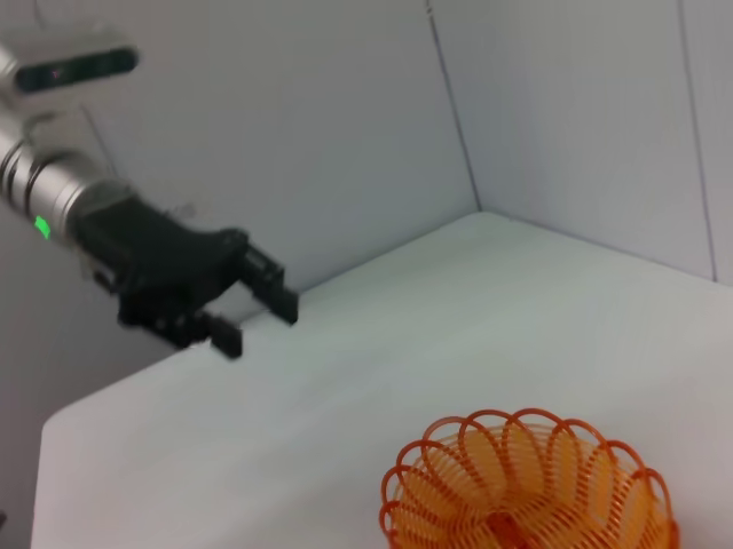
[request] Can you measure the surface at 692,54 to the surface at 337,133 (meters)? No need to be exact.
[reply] About 0.40 m
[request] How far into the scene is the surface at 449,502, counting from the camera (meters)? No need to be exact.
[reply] About 0.42 m
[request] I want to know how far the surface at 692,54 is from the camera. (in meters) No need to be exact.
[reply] About 0.49 m
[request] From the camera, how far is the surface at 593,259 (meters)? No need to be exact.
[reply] About 0.68 m
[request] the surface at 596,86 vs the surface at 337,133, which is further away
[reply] The surface at 337,133
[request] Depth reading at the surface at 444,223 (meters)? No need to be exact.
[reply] About 0.88 m
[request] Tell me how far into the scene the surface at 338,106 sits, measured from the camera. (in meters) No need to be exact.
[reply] About 0.79 m
